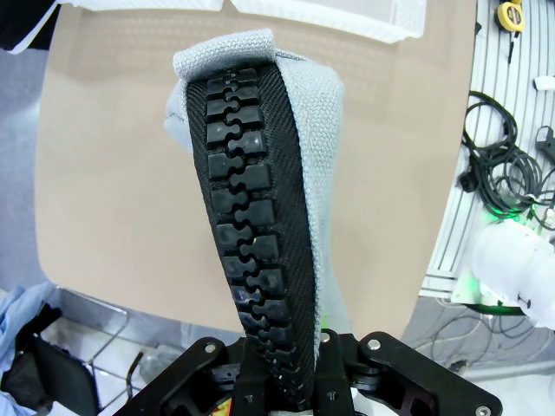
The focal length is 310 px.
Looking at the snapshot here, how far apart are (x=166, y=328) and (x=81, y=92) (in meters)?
1.374

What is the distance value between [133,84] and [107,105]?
0.046 meters

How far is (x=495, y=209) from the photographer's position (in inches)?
19.38

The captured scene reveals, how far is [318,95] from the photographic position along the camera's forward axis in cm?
8.4

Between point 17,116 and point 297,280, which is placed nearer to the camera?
point 297,280

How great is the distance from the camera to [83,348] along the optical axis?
4.938ft

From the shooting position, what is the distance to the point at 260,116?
2.73 inches

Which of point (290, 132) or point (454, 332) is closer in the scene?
point (290, 132)

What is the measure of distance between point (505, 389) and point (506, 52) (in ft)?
6.487

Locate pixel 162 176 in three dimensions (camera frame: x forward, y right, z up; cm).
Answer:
(37.9, -14.7, 4.7)

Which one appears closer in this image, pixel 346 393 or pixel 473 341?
pixel 346 393

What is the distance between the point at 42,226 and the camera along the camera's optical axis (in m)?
0.397

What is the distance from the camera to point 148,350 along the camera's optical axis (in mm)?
1452

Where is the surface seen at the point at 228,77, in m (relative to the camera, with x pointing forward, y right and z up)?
(0.075, -0.013, 0.035)

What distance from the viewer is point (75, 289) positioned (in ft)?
1.382

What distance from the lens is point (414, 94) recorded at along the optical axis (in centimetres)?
35.2

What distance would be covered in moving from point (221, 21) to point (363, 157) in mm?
244
